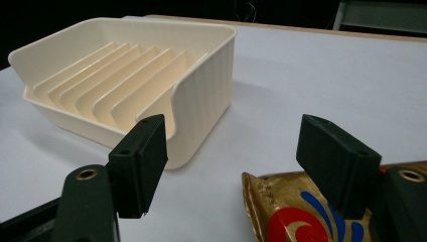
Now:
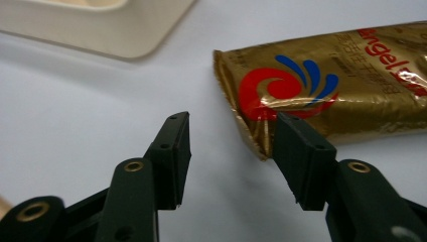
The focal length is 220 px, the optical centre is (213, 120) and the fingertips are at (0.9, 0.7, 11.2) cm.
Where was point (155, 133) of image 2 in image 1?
out of view
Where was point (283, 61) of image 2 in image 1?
[308, 199]
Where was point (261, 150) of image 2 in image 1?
out of view
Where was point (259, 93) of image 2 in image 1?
[287, 238]
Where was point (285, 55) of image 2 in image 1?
[310, 192]
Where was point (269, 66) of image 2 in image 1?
[295, 204]
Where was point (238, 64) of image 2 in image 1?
[266, 197]
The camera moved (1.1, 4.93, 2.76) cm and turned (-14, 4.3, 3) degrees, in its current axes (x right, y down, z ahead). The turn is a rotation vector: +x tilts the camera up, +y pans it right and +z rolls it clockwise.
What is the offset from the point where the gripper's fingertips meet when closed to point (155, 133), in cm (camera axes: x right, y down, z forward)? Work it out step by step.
Same point in image 1: out of view, so can't triangulate
Depth by eye ≈ 14.8 cm
Right of the camera = (x - centre x) * depth / focal length = (155 - 213) * 14.8 / 220 = -3.9 cm
Down from the camera = (y - centre y) * depth / focal length = (133 - 120) * 14.8 / 220 = 0.9 cm
Offset = (right, down, depth) - fingertips = (-3.9, 0.9, 14.8) - (0.9, 0.7, 11.2) = (-4.8, 0.2, 3.6) cm
Would the fingertips close on that exact spot? no
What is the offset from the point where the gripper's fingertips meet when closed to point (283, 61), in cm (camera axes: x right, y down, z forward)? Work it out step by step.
Same point in image 1: (308, 199)
Lens distortion: small
With the camera's turn undone = (308, 199) rotated by (14, -4.3, -3) degrees = (287, 137)
Disparity in y = 137 - 61 = 76 px
Pixels from centre = 137 - 120 = 17 px
Depth = (focal length * move down - pixels from centre * move ahead) / disparity = (220 * 4.93 - 17 * 2.76) / 76 = (1084.6 - 46.92) / 76 = 1037.68 / 76 = 13.7 cm
Right of the camera = (x - centre x) * depth / focal length = (283 - 213) * 13.7 / 220 = 4.4 cm
Down from the camera = (y - centre y) * depth / focal length = (61 - 120) * 13.7 / 220 = -3.7 cm
Offset = (right, down, depth) - fingertips = (4.4, -3.7, 13.7) - (0.9, 0.7, 11.2) = (3.5, -4.4, 2.5) cm
Would the fingertips close on that exact spot? no
